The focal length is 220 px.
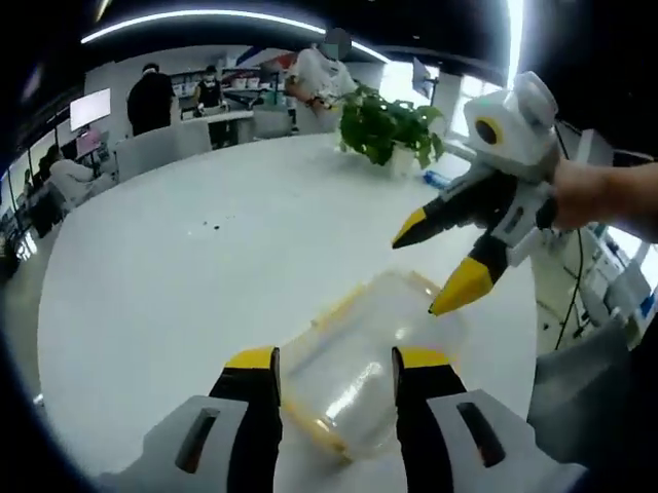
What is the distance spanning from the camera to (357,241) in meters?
0.382

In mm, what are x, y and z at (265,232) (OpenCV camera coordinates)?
(-122, -23, 367)

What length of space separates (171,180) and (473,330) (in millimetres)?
834

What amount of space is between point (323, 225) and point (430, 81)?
2.269 metres

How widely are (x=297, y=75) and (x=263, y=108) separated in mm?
1260

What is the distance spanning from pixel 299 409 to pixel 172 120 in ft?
8.592

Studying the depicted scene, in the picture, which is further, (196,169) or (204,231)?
(196,169)

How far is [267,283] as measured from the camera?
0.918 feet

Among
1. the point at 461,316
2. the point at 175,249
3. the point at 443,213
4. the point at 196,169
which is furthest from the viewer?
the point at 196,169

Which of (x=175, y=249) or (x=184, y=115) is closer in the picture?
(x=175, y=249)

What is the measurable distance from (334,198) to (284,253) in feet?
0.732

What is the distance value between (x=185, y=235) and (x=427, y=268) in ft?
1.424

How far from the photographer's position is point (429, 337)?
0.796 ft

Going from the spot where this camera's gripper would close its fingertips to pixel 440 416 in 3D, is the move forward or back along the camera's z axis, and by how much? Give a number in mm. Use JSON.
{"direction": "back", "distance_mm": 83}

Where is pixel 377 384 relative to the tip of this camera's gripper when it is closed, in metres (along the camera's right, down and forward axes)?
(0.047, 0.095, 0.067)

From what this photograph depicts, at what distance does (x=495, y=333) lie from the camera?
24.7 centimetres

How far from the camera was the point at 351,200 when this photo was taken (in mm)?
506

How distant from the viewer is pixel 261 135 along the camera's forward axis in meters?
2.048

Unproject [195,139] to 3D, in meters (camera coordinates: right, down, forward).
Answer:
(-0.595, -0.453, 0.706)

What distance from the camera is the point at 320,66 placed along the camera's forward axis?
1041 mm

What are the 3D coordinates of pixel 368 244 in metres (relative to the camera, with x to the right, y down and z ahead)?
(0.057, -0.001, 0.377)

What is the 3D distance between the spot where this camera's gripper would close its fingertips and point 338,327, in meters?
0.128

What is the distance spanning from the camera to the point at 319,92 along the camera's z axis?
1.143 metres

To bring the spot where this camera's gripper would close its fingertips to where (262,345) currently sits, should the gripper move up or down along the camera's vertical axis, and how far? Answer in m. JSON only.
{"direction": "down", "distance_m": 0.058}

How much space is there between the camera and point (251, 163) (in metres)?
0.655

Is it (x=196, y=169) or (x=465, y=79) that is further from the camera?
(x=465, y=79)

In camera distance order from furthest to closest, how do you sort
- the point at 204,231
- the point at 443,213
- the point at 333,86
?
the point at 333,86 > the point at 204,231 > the point at 443,213
